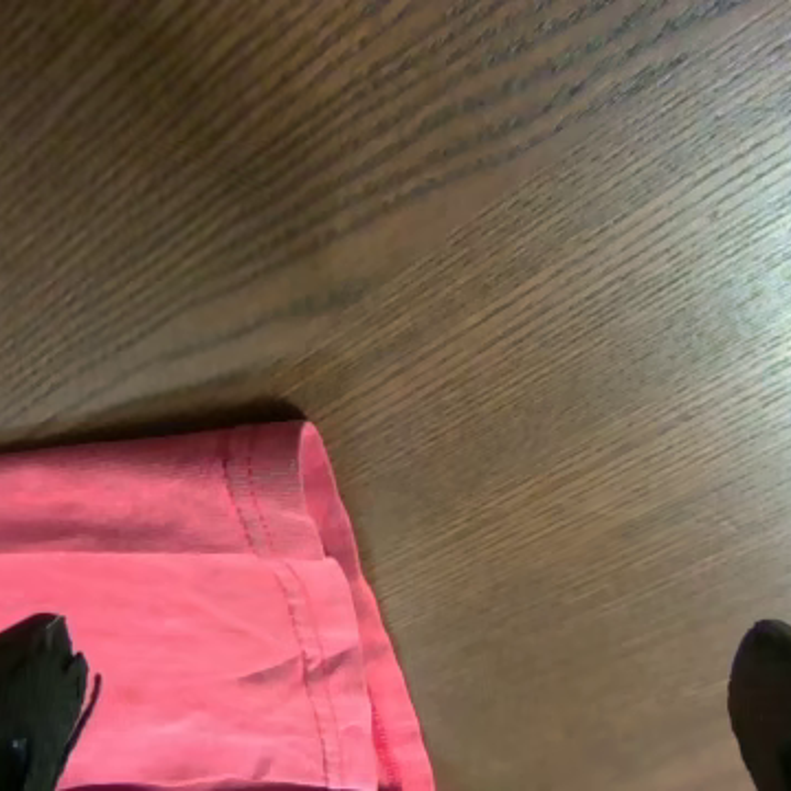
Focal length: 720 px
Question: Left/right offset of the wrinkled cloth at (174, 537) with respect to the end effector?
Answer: 6.4 centimeters left

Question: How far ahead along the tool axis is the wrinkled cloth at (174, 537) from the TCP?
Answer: 9.0 centimeters

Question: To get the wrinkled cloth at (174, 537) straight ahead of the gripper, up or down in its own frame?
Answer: down

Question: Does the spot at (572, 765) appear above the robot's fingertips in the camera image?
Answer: no

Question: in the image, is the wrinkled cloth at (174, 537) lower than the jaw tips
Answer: no

